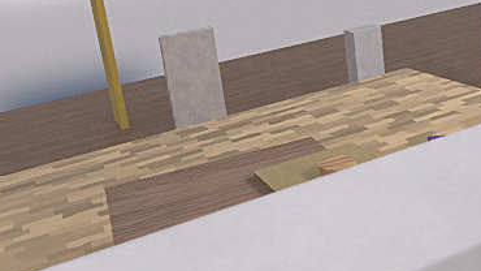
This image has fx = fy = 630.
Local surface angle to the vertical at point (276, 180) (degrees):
89
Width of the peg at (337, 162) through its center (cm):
5.2
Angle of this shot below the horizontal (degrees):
20
